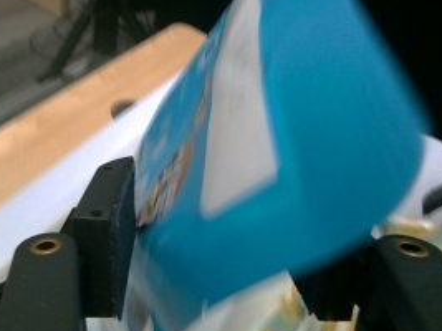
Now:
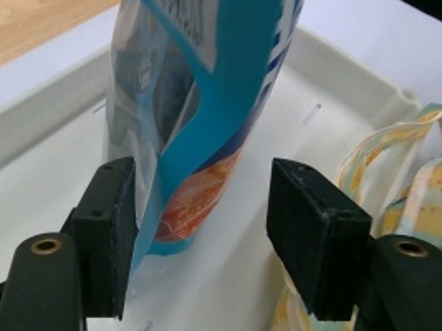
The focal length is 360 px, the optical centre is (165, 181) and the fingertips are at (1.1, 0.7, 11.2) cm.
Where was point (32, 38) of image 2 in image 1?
[32, 166]
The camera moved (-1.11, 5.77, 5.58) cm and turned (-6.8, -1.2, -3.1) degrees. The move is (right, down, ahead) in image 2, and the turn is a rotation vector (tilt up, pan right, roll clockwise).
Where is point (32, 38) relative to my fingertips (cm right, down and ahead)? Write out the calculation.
In image 1: (32, 166)
Lens distortion: small
Without the rotation = (32, 166) rotated by (6.8, 1.2, 3.1) degrees = (41, 116)
Disparity in y = 116 − 38 = 78 px
Pixels from centre = 116 − 181 = -65 px
Depth = (focal length × move down − pixels from centre × move ahead) / disparity = (360 × 5.77 − (-65) × 5.58) / 78 = (2077.2 − (-362.7)) / 78 = 2439.9 / 78 = 31.3 cm
Right of the camera ≈ -11.7 cm
Down from the camera ≈ -12.5 cm
Offset = (right, down, depth) − fingertips = (-11.7, -12.5, 31.3) − (1.1, 0.7, 11.2) = (-12.8, -13.2, 20.1) cm
Between the fingers? no
